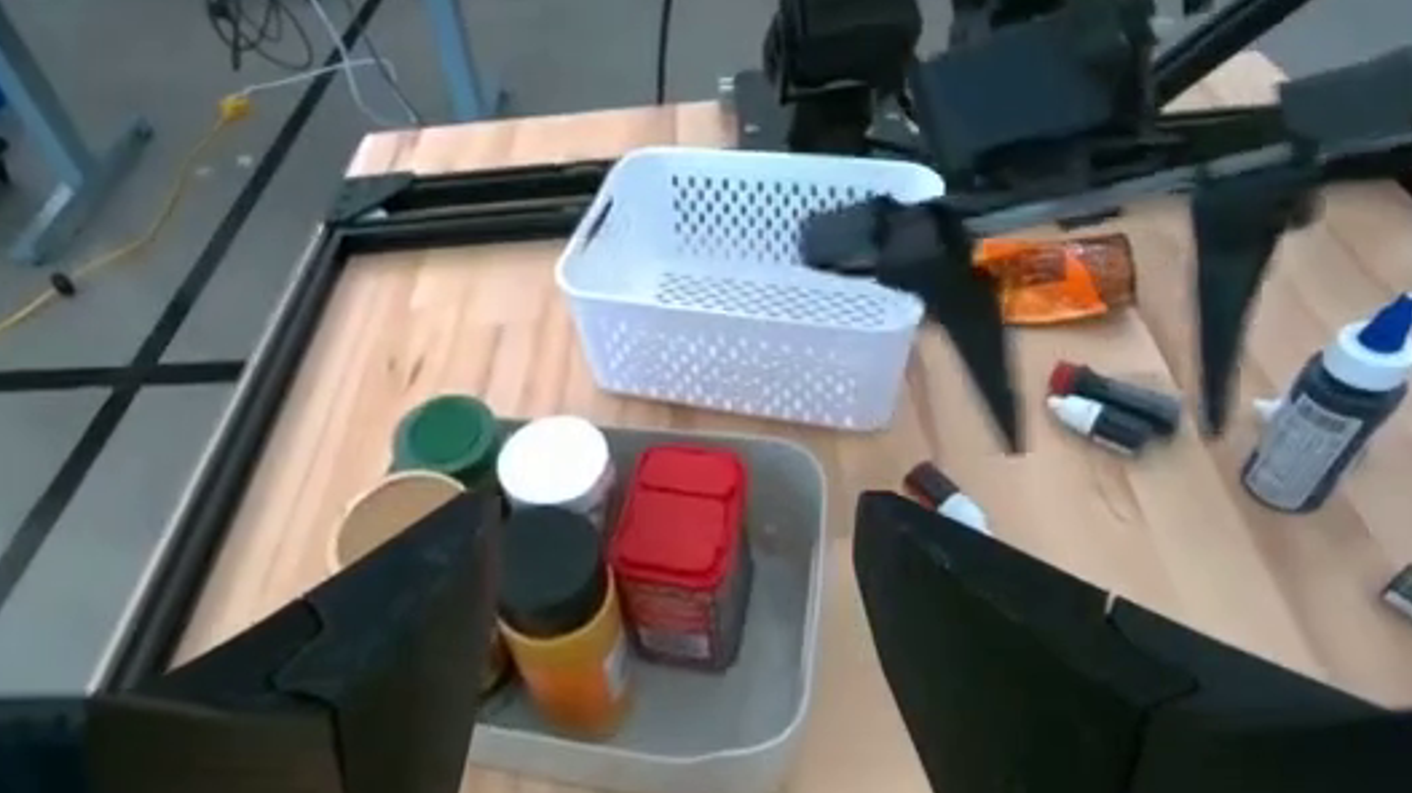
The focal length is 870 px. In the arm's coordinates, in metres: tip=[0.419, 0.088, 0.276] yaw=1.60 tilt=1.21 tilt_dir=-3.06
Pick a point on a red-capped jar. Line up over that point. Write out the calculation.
Red-capped jar: at (676, 553)
Spot straight below the gripper: below the picture
Error right in the picture ≈ -0.012 m
Error up in the picture ≈ 0.144 m
Picture right, in the arm's axes = (cos(yaw), sin(yaw)) = (cos(1.60), sin(1.60)) = (-0.029, 1.000)
Picture up, in the arm's axes = (-sin(yaw), cos(yaw)) = (-1.000, -0.029)
Move = error right × picture right + error up × picture up = -0.012 × (-0.029, 1.000) + 0.144 × (-1.000, -0.029) = (-0.144, -0.016) m
New position = tip + move = (0.419, 0.088) + (-0.144, -0.016) = (0.275, 0.072) m
Distance to move = √((-0.144)² + (-0.016)²) = 0.145 m
Lined up before moving (within 0.02 m)? 0.145 ≥ 0.02, so no
